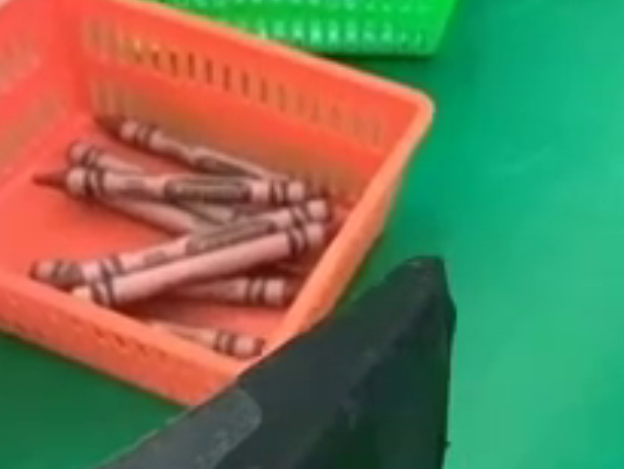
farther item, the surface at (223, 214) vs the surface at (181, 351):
The surface at (223, 214)
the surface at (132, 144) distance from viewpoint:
416 millimeters
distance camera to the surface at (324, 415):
72 millimeters
